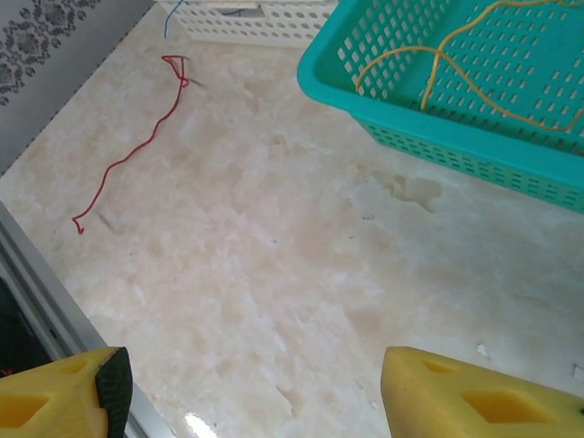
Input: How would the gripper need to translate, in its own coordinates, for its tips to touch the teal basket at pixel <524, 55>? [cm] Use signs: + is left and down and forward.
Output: (-23.2, -4.4, +29.8)
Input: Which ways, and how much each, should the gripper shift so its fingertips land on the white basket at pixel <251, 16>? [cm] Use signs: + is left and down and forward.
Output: (+0.1, -7.3, +42.5)
